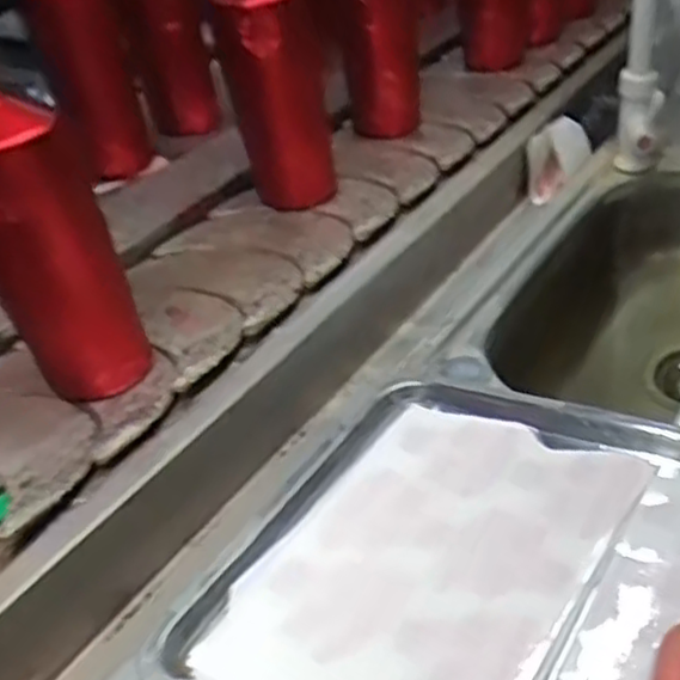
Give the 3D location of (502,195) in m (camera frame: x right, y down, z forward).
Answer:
(0.167, -0.144, 0.879)

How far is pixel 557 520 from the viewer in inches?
18.78

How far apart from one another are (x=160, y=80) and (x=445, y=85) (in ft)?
1.06

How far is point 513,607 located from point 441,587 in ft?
0.14

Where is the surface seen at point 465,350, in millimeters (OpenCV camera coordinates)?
(98, 9, 656)

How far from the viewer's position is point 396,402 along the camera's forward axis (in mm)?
594

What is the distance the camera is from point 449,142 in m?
0.94

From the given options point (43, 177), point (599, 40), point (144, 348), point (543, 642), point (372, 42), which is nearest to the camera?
point (543, 642)

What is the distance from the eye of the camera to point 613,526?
463 millimetres

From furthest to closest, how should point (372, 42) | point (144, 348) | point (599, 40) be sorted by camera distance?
1. point (599, 40)
2. point (372, 42)
3. point (144, 348)

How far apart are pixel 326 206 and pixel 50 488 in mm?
409

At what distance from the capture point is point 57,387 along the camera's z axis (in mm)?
643

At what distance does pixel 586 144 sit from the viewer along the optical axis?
0.93 meters

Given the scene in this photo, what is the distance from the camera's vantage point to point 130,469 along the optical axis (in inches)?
21.77

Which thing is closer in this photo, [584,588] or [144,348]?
[584,588]

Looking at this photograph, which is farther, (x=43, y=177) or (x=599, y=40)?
(x=599, y=40)

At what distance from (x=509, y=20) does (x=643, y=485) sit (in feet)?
2.58

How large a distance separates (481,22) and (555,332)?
0.44 meters

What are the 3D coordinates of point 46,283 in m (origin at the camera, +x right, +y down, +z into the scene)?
(-0.188, -0.032, 0.605)

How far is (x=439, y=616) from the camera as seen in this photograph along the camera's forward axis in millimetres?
439

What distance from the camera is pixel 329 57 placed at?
1163 millimetres

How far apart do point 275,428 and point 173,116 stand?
0.55 metres
